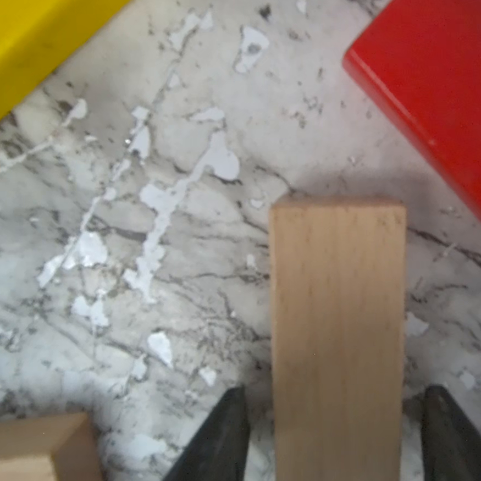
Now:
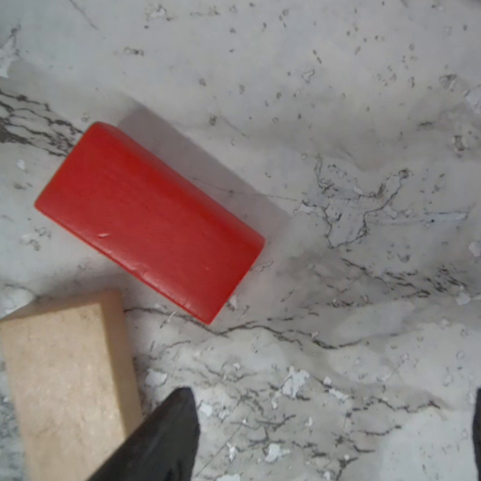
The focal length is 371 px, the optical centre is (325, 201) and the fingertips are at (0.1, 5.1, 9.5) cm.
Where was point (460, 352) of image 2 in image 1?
out of view
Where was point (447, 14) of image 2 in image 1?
out of view
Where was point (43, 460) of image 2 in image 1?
[296, 402]
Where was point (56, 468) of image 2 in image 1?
[310, 415]
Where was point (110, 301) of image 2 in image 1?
[400, 211]
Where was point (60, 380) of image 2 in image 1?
[335, 303]
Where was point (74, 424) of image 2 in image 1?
[342, 365]
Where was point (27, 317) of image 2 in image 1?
[310, 209]
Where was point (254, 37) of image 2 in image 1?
out of view
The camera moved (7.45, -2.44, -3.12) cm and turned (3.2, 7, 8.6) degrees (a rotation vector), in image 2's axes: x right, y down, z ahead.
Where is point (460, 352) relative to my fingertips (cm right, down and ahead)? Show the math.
Match in image 1: out of view, so can't triangulate
Depth ≈ 14.5 cm
Right of the camera ≈ 5.3 cm
Down from the camera ≈ 5.5 cm
From the fingertips = (right, down, depth) - fingertips = (5.3, 5.5, 14.5) - (0.1, 5.1, 9.5) = (5.2, 0.4, 5.0) cm
Would closing now pinch that exact spot? no
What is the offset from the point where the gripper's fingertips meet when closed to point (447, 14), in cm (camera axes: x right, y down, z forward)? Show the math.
Match in image 1: out of view, so can't triangulate
Depth ≈ 13.5 cm
Right of the camera ≈ 4.4 cm
Down from the camera ≈ -6.4 cm
From the fingertips = (right, down, depth) - fingertips = (4.4, -6.4, 13.5) - (0.1, 5.1, 9.5) = (4.3, -11.5, 4.0) cm
Would closing now pinch that exact spot? no
